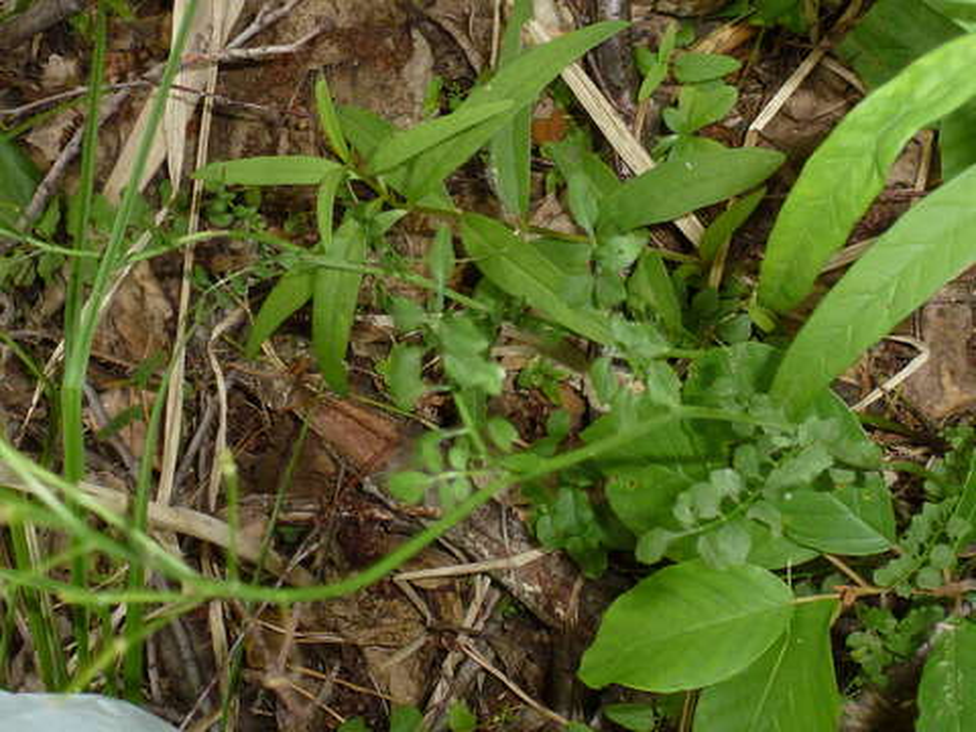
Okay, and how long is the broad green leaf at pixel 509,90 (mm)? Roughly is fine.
about 84 millimeters

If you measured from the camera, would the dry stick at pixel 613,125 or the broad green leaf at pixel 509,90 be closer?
the broad green leaf

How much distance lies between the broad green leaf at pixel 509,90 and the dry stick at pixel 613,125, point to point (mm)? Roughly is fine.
about 83 millimeters

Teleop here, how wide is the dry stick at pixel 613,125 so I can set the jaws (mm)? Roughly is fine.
about 8 millimeters

